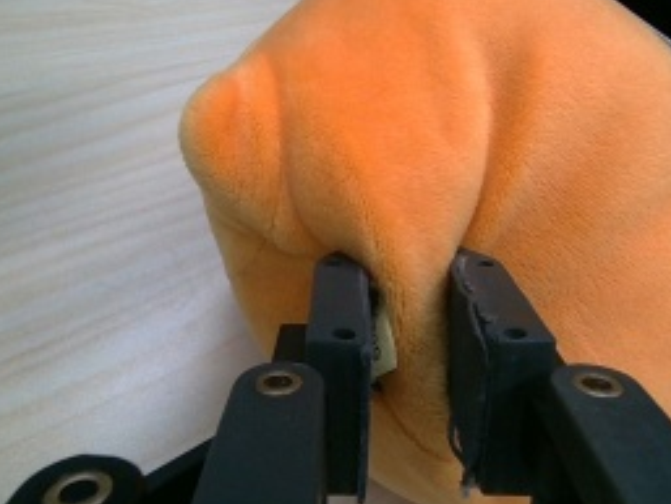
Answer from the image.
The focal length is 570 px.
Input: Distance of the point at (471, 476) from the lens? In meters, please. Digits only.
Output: 0.083
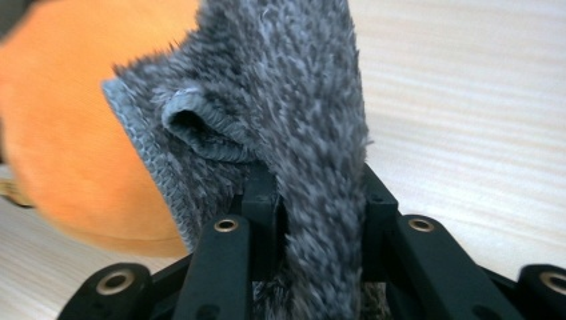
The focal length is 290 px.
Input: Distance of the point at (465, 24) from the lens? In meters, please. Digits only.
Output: 0.253
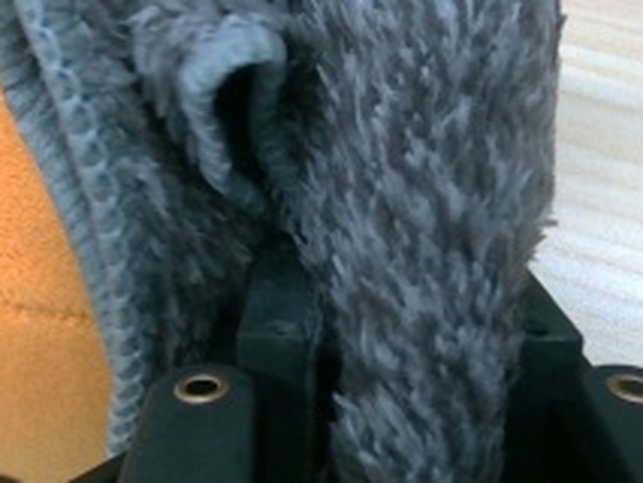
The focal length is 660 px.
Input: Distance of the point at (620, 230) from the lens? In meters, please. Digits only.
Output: 0.175
